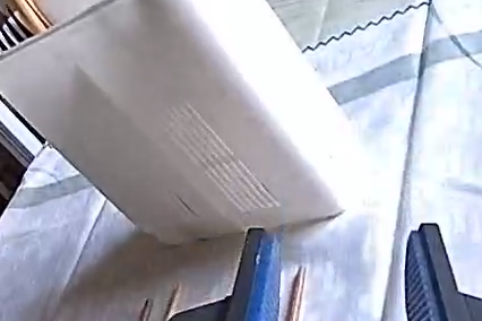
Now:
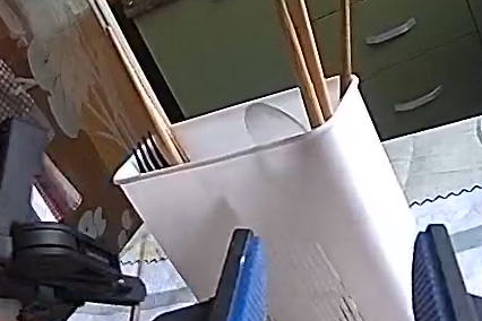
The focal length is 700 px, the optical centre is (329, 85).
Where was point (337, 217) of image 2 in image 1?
[201, 72]
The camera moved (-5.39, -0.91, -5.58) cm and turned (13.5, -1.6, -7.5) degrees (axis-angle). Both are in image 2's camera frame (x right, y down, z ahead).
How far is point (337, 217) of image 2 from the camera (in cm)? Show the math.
In image 1: (201, 72)
Lens distortion: small
Corrected for the turn = (201, 72) rotated by (-13.5, 1.6, 7.5) degrees = (211, 223)
Disparity in x = 211 - 337 = -126 px
Pixels from centre = 211 - 329 = -118 px
Depth = (focal length * move right - pixels from centre * move ahead) / disparity = (700 * (-5.39) - (-118) * (-5.58)) / (-126) = (-3773 - 658.44) / (-126) = -4431.44 / (-126) = 35.2 cm
